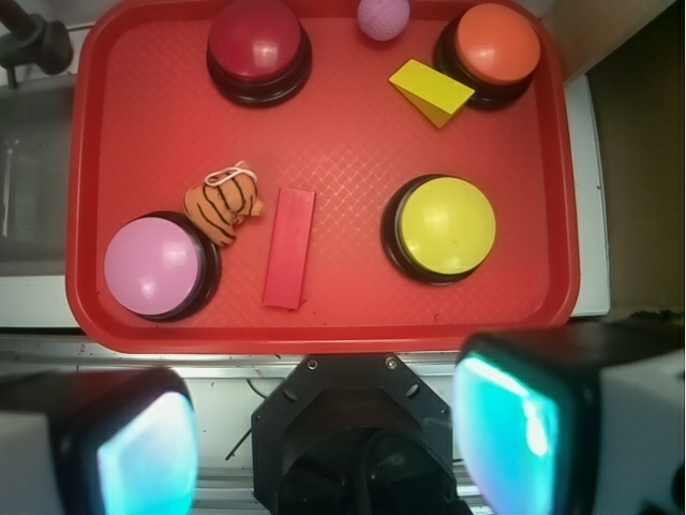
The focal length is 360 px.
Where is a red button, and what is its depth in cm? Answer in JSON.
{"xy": [256, 41], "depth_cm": 27.0}
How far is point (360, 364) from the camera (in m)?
0.284
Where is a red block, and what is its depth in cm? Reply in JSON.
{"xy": [289, 247], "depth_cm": 28.3}
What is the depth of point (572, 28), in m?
0.281
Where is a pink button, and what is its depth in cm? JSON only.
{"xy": [157, 267], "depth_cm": 25.9}
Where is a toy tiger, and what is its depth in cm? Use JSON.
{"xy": [223, 201], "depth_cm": 27.4}
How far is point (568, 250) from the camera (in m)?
0.288
